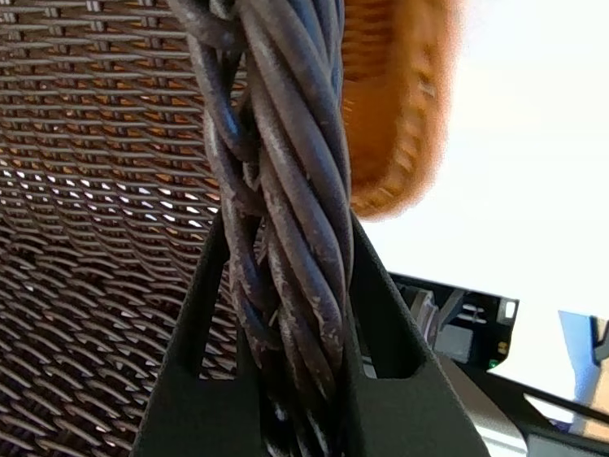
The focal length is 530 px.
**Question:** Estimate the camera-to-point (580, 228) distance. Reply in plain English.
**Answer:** I'd say 32.2 cm.

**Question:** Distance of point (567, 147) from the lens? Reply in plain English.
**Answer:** Roughly 30.6 cm from the viewpoint.

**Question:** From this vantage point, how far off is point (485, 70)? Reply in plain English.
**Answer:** 30.4 cm from the camera.

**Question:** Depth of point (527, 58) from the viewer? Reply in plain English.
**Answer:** It's roughly 29.4 cm from the lens.

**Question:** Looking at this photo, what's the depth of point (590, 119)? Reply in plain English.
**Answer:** Close to 29.6 cm.

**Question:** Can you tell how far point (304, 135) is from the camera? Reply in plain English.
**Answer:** It's 7.7 cm away.

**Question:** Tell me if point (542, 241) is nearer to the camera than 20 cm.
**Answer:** no

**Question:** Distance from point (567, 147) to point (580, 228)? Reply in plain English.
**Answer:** My estimate is 4.9 cm.

